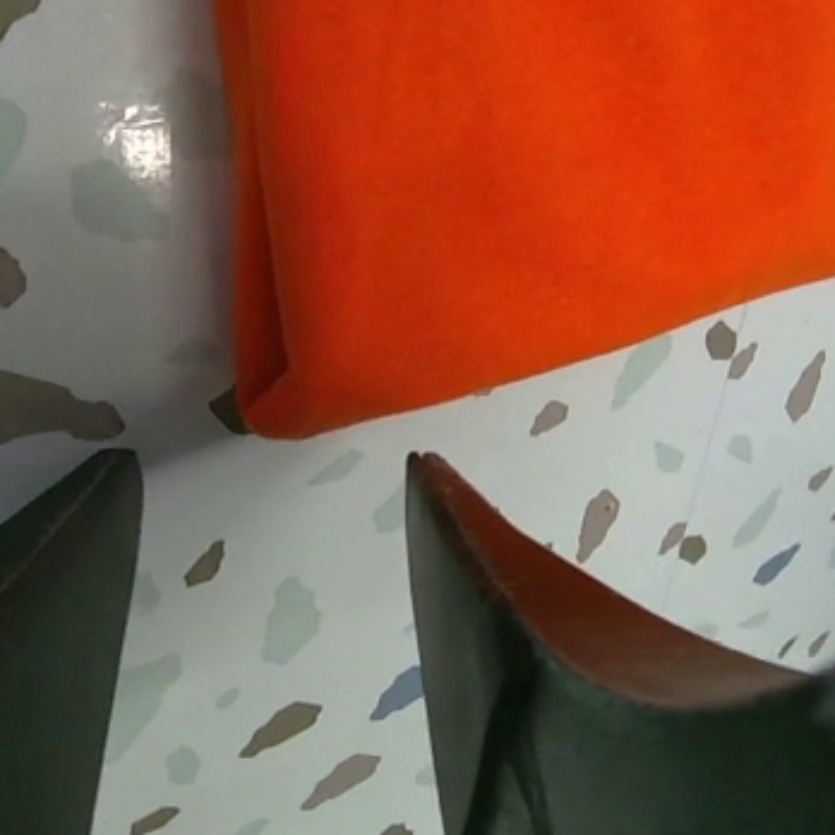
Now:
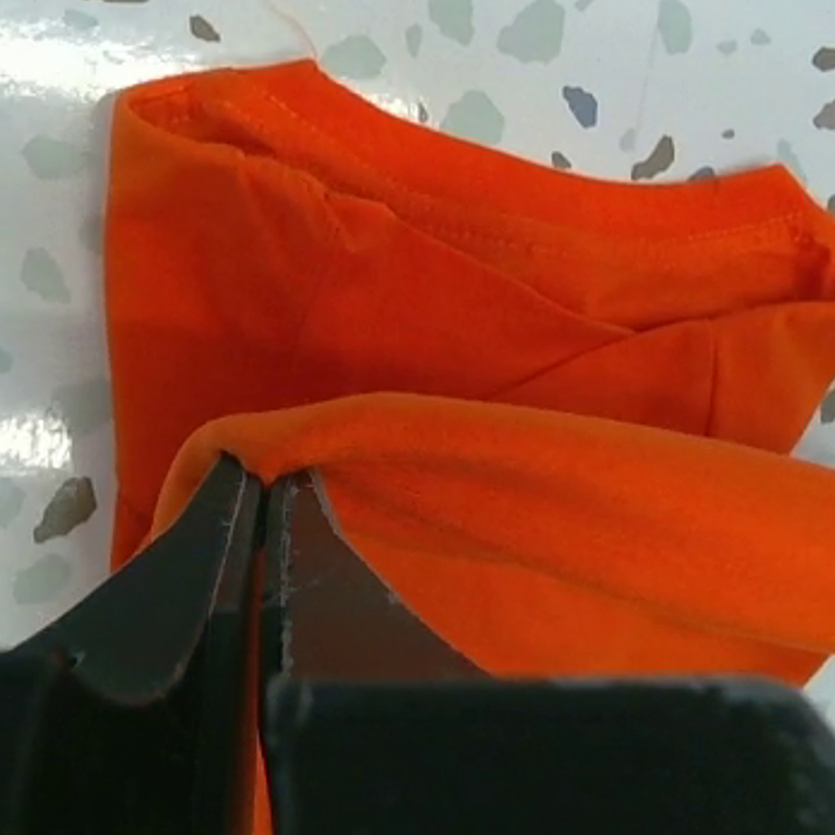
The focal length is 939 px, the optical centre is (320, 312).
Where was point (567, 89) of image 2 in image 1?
out of view
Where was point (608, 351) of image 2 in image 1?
out of view
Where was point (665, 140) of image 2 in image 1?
out of view
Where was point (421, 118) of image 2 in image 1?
out of view
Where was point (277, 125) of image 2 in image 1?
out of view
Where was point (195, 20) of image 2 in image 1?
out of view
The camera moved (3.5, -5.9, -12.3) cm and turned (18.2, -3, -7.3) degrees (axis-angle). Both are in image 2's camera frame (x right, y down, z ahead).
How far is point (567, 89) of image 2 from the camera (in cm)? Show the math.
Match in image 1: out of view, so can't triangulate
Estimated depth: about 28.0 cm
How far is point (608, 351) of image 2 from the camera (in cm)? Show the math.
Match in image 1: out of view, so can't triangulate
Estimated depth: about 29.0 cm
